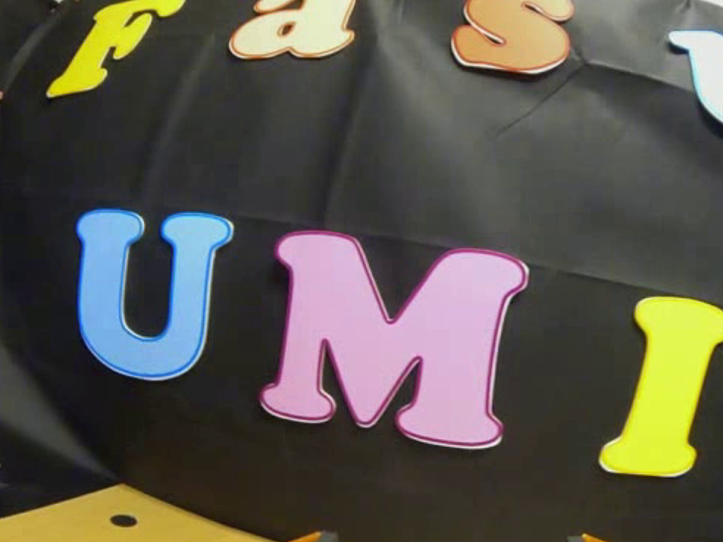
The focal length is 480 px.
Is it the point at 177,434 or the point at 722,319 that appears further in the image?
the point at 177,434

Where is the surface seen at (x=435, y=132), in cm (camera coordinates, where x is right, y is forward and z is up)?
(10.5, 68.6, 24.3)

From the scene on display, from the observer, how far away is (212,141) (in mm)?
751

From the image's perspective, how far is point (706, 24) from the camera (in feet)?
2.119

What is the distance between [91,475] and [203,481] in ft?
1.053

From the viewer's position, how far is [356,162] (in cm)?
69.9

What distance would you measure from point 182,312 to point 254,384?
174 millimetres

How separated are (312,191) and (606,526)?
2.443 feet

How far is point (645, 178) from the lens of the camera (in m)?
0.613

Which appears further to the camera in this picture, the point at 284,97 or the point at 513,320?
the point at 284,97

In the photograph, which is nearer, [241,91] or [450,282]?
[450,282]

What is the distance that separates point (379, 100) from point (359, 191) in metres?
0.183

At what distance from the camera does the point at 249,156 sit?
734 mm

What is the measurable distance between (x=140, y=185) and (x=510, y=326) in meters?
0.659

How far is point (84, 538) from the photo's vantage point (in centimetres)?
59.1

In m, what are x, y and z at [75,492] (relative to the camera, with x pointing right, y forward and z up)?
(-0.647, 0.762, -0.491)

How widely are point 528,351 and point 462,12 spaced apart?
698 mm

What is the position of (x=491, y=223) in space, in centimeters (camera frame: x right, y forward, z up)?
(18.1, 64.3, 7.8)

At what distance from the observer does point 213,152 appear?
74.7 cm

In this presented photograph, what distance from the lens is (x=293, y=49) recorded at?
2.542ft

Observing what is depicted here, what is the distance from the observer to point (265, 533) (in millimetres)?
699
